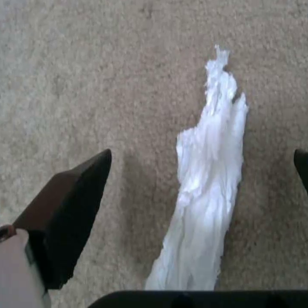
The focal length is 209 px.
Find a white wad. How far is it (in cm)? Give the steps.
Location: (207, 188)
Edge pixels: (177, 166), (241, 180)
Apparent size = sqrt((241 - 177)^2 + (180 - 166)^2) = 66 px
True size: about 4.0 cm
Depth = focal length * true size / apparent size = 209 * 4.0 / 66 = 12.7 cm
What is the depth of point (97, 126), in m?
0.141
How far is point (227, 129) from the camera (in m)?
0.131
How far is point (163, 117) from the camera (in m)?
0.140
